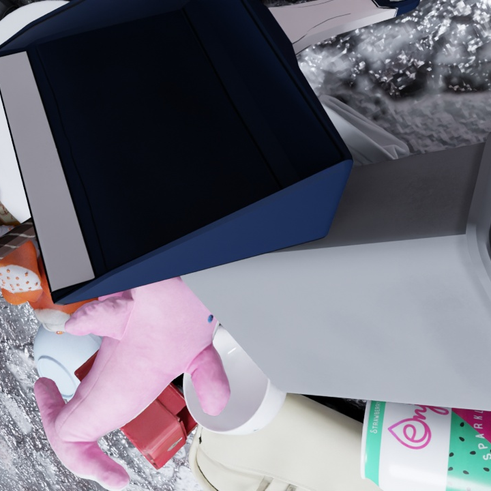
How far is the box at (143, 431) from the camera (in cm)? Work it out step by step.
Edges: (95, 353), (181, 447)
True size ≈ 14.7 cm
Size in the image = √((181 − 95)² + (447 − 353)²) = 127 px
Focal length ≈ 630 px
Distance = focal length × true size / size in the image = 630 × 14.7 / 127 = 72.9 cm
